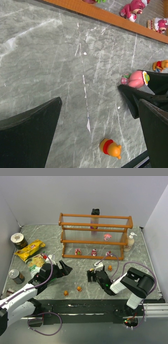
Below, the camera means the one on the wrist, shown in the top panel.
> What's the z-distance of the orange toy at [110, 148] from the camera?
24.8cm
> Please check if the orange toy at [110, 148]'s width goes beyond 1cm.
yes
